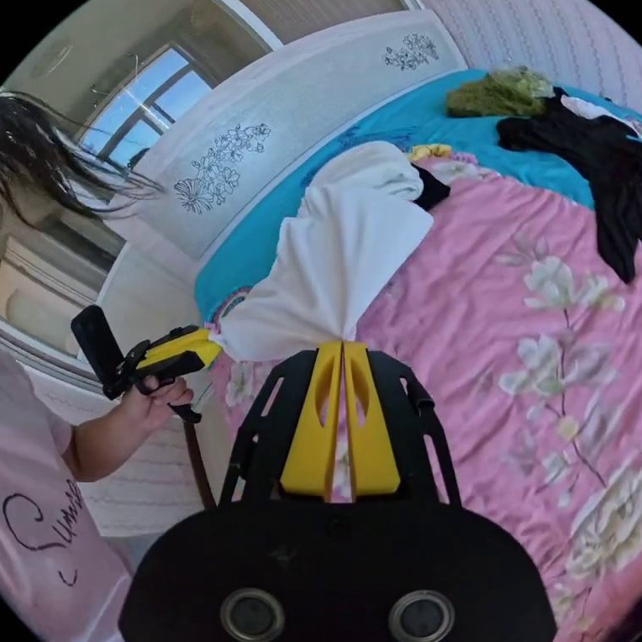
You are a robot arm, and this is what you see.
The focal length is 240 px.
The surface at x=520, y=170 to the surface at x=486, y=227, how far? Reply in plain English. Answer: Best guess: 19.8 cm.
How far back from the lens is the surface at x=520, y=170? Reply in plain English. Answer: Somewhere near 30.2 cm.
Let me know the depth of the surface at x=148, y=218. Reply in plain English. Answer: Approximately 66.7 cm.
